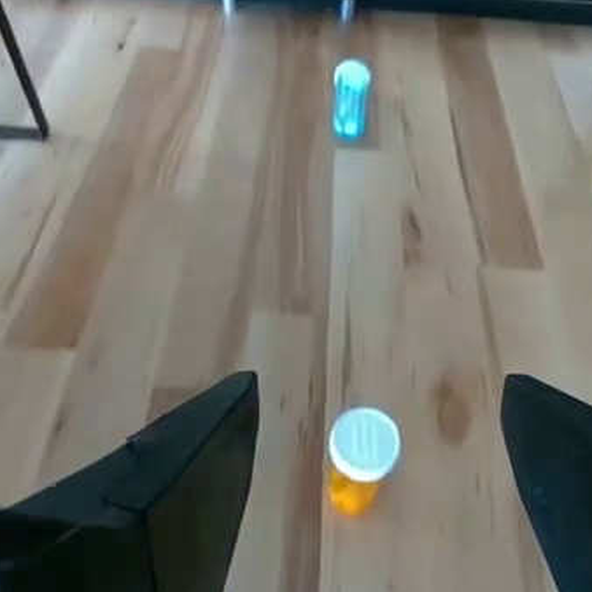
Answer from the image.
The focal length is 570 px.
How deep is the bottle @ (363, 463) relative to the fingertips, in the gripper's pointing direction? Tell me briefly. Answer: The axial distance from the jaws to the bottle @ (363, 463) is 82 mm.
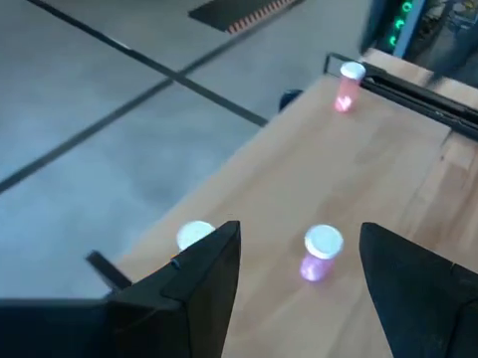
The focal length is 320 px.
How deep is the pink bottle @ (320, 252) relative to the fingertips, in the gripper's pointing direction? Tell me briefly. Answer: The axial distance from the jaws to the pink bottle @ (320, 252) is 115 mm.
